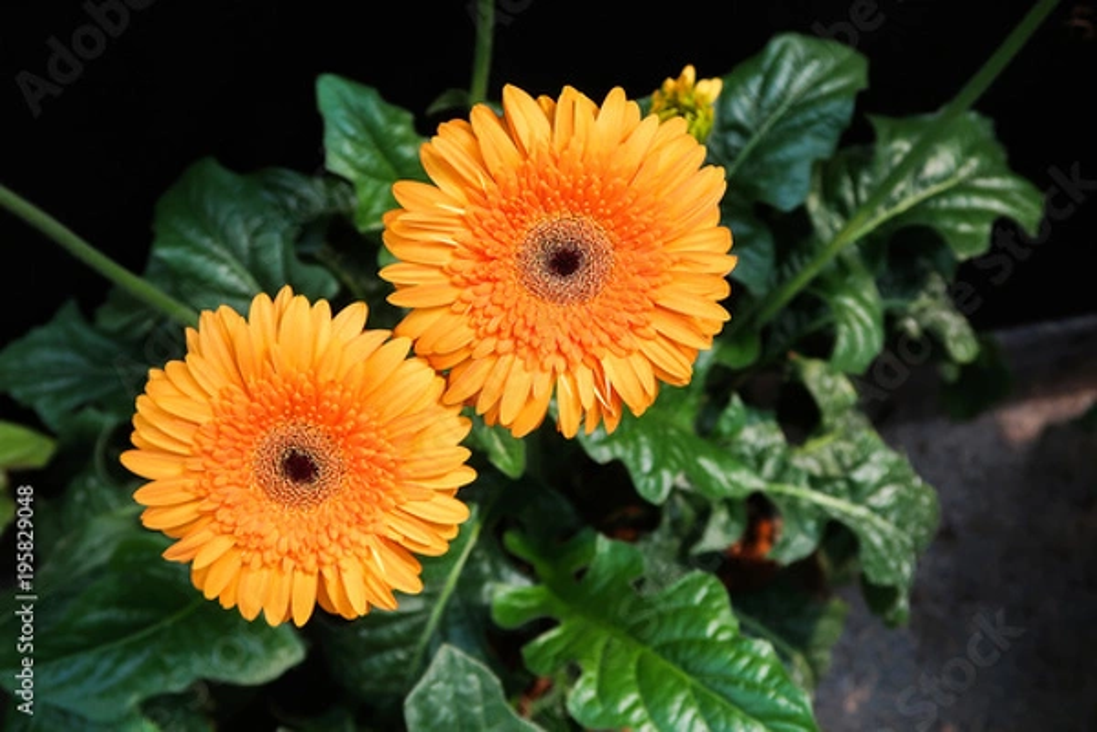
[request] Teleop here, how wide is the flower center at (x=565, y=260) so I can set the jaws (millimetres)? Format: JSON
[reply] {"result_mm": 26}
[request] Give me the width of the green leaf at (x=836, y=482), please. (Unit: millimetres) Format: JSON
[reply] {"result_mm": 60}
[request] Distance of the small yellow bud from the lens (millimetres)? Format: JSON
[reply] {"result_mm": 538}
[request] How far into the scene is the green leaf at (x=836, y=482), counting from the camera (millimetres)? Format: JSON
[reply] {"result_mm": 696}
